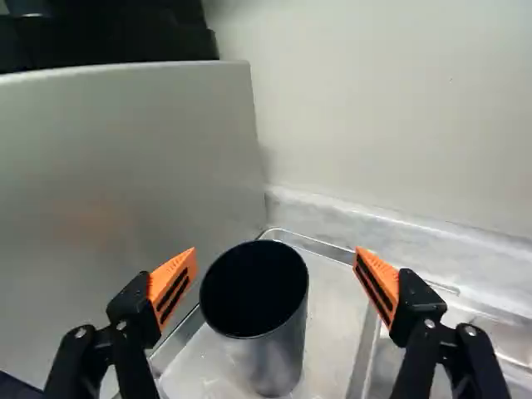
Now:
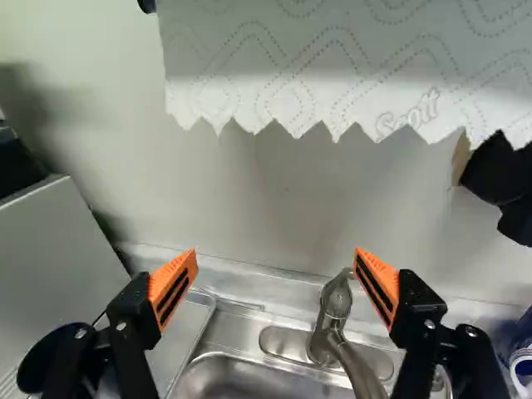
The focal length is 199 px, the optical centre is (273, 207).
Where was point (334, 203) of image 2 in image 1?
out of view
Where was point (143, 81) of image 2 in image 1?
out of view
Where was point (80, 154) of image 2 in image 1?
[244, 55]
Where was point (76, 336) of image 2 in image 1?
on the gripper
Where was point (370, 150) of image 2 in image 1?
out of view
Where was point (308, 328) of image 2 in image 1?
out of view
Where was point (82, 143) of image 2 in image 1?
[252, 36]
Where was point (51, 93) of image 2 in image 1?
out of view
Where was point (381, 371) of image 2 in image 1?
out of view
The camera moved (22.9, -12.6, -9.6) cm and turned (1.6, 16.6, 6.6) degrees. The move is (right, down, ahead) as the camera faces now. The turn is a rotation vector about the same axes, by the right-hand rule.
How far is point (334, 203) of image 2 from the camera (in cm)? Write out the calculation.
Match in image 1: out of view, so can't triangulate
Estimated depth ≈ 34.1 cm
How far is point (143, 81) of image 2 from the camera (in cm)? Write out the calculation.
Match in image 1: out of view, so can't triangulate
Estimated depth ≈ 30.2 cm
